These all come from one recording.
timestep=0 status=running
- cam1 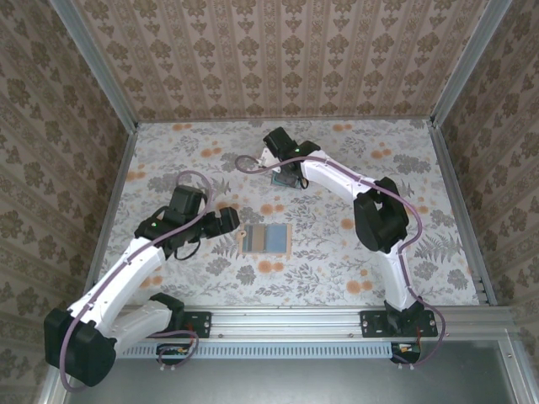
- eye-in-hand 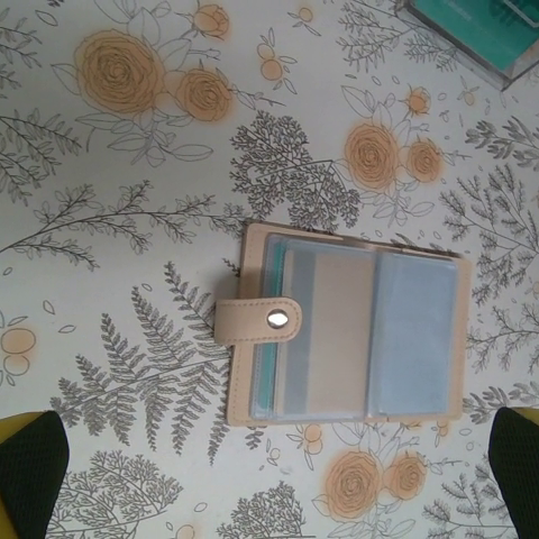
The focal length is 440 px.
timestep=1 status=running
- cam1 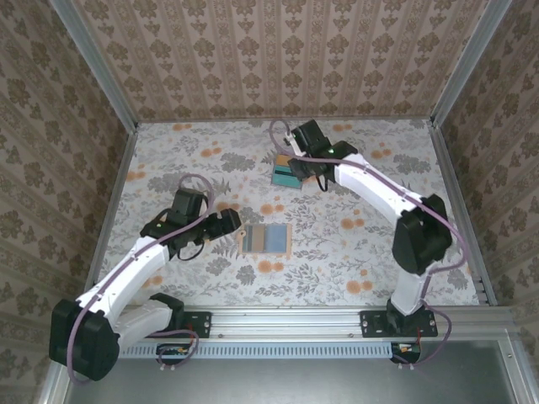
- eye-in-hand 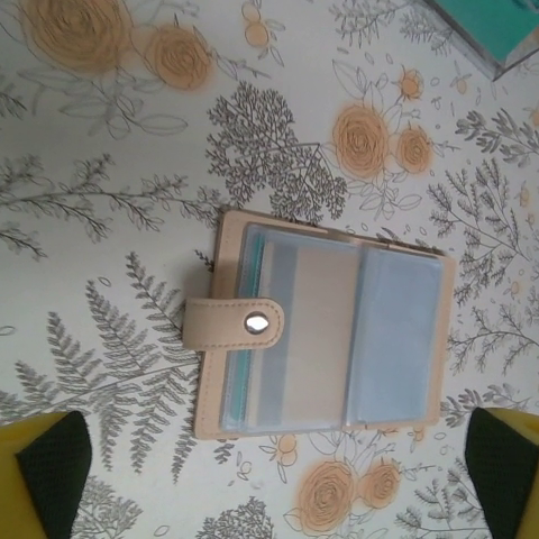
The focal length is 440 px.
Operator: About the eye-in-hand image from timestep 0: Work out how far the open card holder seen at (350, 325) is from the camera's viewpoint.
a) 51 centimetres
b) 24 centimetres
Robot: b)
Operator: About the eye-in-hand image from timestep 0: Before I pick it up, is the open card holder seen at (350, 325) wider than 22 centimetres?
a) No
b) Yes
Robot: a)
